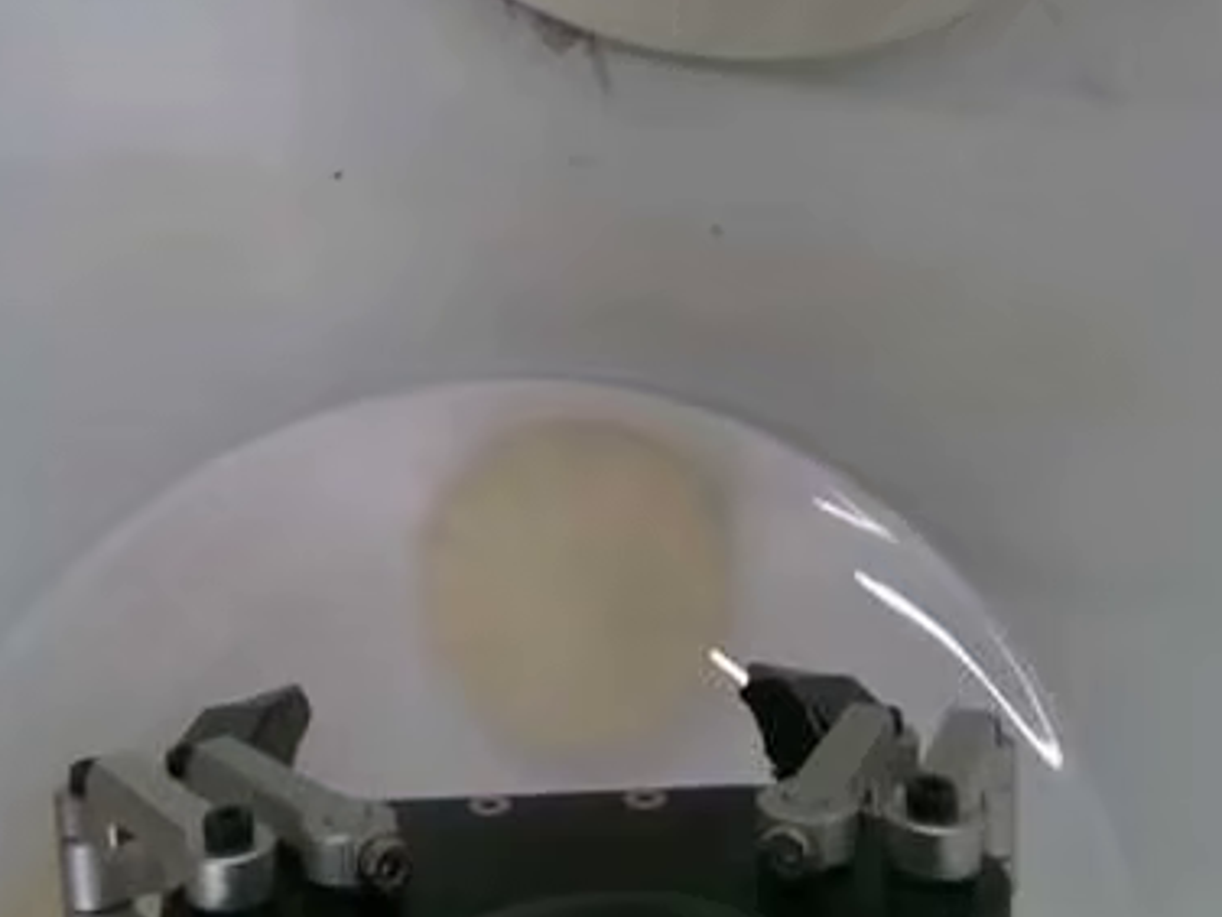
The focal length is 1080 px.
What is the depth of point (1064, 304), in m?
0.338
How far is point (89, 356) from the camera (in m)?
0.293
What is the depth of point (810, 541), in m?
0.305
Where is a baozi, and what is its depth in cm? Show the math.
Pixel: (570, 583)
Endpoints: (576, 421), (576, 752)
Size in the image = 752 − 421 = 331 px
True size ≈ 9.1 cm
Depth = focal length × true size / size in the image = 1080 × 9.1 / 331 = 29.7 cm
